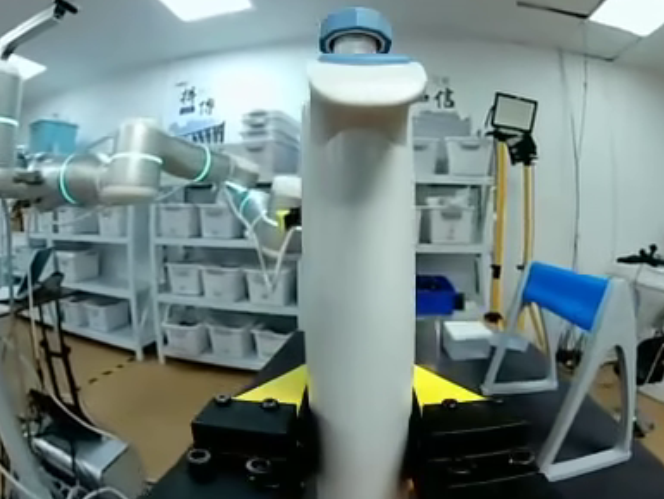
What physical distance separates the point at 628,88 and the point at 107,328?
5.10 meters

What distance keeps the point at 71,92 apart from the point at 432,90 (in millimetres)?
3990

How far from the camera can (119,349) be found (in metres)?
2.67

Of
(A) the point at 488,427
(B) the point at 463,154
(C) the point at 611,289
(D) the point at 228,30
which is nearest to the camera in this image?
(A) the point at 488,427

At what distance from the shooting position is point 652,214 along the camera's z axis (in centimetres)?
225.5

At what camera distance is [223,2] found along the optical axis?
2.04m

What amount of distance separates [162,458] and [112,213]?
74.28 inches

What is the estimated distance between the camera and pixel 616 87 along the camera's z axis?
2242mm

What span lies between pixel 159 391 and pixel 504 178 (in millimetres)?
2518

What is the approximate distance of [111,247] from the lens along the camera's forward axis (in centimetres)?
309.1

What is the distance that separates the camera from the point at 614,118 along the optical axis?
2275 millimetres

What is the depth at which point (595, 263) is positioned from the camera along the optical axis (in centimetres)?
238.8

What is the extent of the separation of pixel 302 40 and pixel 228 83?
732mm

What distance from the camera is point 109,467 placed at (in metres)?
0.85

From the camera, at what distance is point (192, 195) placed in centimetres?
287.8

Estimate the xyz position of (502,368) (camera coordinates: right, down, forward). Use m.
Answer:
(0.387, 0.279, 0.741)

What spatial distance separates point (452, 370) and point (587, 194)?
8.179ft

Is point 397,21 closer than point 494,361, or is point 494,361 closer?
point 494,361

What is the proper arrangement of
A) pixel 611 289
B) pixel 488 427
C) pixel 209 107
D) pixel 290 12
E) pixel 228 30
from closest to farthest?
pixel 488 427
pixel 611 289
pixel 290 12
pixel 228 30
pixel 209 107

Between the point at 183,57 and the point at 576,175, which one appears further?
the point at 183,57

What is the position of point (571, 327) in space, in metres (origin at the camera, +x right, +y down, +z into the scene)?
(1.910, 0.650, 2.424)

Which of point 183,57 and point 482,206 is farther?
point 183,57

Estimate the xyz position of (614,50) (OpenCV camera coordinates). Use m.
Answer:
(2.389, -1.696, 2.056)
